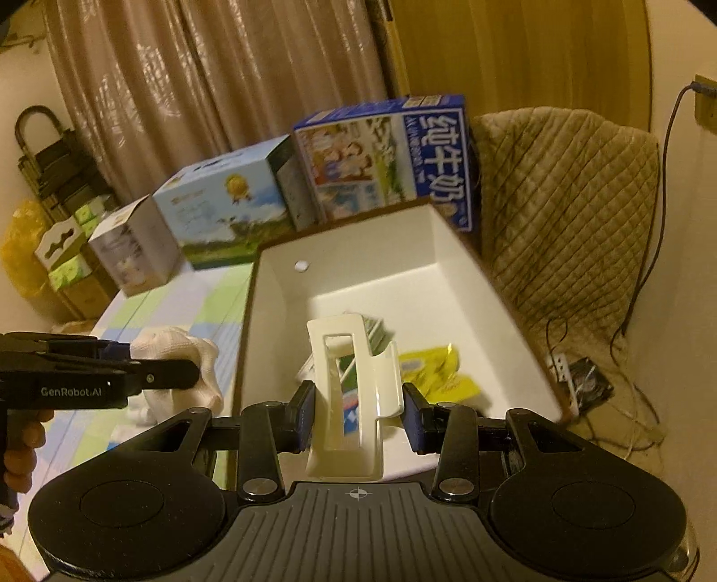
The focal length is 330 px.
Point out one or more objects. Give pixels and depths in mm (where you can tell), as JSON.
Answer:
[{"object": "blue milk carton", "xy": [386, 156], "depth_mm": 481}, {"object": "light blue carton", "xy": [224, 210], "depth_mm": 547}, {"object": "white plastic clip", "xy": [350, 394]}]

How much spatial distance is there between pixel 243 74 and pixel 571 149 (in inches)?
52.43

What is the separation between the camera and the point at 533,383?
23.5 cm

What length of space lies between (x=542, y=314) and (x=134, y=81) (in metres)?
1.927

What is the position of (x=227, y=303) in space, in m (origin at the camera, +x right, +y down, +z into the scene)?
(-0.225, -0.011, 0.554)

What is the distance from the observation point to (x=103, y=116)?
3.947ft

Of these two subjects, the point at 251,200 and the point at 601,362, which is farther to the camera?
the point at 601,362

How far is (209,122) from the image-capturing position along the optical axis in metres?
1.228

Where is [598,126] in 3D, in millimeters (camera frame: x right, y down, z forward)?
(421, -320, 406)

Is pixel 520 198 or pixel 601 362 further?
pixel 601 362

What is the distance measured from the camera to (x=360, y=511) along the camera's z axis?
0.168ft

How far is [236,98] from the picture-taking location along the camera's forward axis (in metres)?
1.196

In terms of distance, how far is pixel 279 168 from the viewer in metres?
0.509

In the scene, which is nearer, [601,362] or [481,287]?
[481,287]

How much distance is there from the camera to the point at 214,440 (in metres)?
0.081

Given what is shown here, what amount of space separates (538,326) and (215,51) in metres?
1.564

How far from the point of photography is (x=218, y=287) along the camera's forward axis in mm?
598

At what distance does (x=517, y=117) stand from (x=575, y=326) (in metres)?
0.490
